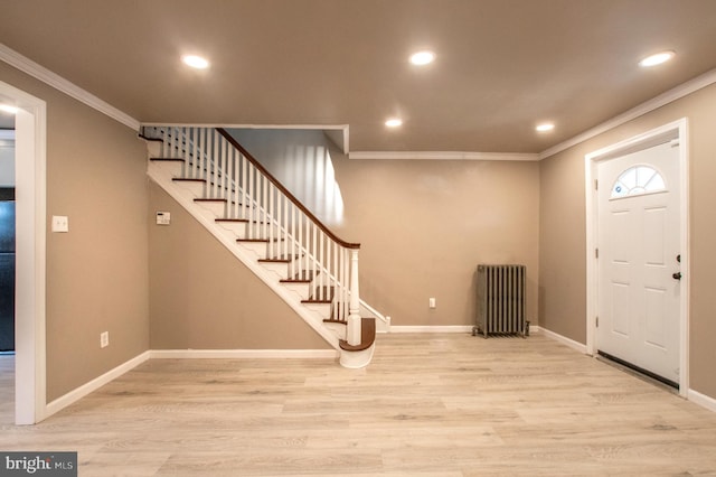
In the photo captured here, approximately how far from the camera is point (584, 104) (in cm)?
254

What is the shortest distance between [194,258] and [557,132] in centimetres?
415

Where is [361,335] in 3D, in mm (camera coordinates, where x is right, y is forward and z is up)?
(42, 3164, -1046)

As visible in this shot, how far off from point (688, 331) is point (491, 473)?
6.64 feet

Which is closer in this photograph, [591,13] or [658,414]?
[591,13]

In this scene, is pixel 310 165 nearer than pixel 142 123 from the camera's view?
No

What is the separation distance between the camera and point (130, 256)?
9.41 feet

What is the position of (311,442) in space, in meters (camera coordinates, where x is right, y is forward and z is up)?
(-0.28, 1.78, -1.24)

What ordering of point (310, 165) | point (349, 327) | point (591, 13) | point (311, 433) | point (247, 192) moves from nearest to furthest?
point (591, 13), point (311, 433), point (349, 327), point (247, 192), point (310, 165)

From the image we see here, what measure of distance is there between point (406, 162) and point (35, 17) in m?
3.41

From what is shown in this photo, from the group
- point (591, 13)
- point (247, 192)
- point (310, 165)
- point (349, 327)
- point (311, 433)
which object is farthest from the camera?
point (310, 165)

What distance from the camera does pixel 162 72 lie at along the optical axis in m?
2.05

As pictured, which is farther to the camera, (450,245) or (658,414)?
(450,245)

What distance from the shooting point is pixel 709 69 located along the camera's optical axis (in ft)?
6.72

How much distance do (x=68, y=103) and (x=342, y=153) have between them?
2.68 m

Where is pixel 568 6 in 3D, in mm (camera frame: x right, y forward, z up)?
(1045, 1451, 1151)

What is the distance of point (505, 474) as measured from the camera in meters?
1.55

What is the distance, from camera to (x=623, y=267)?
9.43 ft

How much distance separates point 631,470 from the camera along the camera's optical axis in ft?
5.16

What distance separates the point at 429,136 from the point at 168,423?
11.3 ft

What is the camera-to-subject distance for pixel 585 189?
3232 mm

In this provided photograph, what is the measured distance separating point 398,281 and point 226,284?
2.14m

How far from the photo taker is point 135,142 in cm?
294
